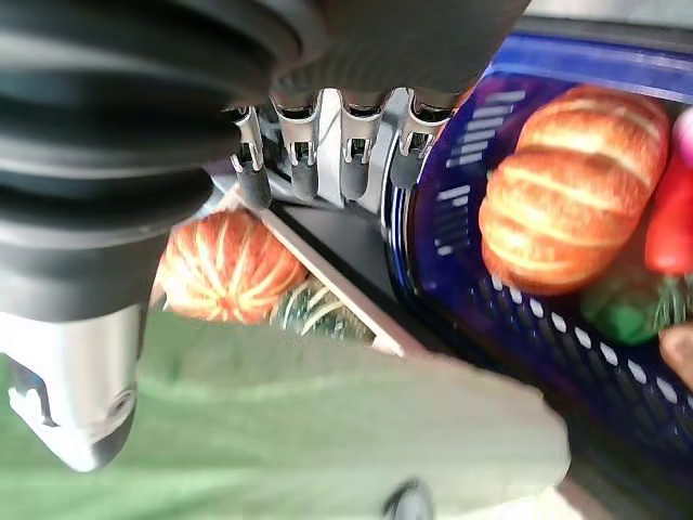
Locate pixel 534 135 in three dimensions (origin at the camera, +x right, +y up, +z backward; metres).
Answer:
(0.204, 0.140, -0.345)

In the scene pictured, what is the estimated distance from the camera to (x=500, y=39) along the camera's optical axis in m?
0.078

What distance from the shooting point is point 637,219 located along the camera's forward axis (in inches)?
12.01

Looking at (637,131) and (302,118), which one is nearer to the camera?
(302,118)

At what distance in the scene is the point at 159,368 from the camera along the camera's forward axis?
0.342 feet

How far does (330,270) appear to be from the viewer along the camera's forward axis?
47.9 cm

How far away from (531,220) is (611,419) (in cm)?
21.7

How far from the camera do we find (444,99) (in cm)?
10.2

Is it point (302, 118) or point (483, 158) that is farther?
point (483, 158)

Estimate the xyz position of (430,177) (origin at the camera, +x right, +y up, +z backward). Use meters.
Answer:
(0.113, 0.110, -0.385)

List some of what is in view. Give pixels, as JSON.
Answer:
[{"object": "orange pumpkin", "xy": [567, 233]}]

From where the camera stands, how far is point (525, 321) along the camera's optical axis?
428 millimetres

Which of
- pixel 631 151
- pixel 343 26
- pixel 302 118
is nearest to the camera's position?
pixel 343 26

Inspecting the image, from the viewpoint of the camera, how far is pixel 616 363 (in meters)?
0.377

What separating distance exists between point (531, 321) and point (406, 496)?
1.197 feet

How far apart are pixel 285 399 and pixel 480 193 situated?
401 mm

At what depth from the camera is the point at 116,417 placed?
3.00 inches

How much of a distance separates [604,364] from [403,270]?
240 mm
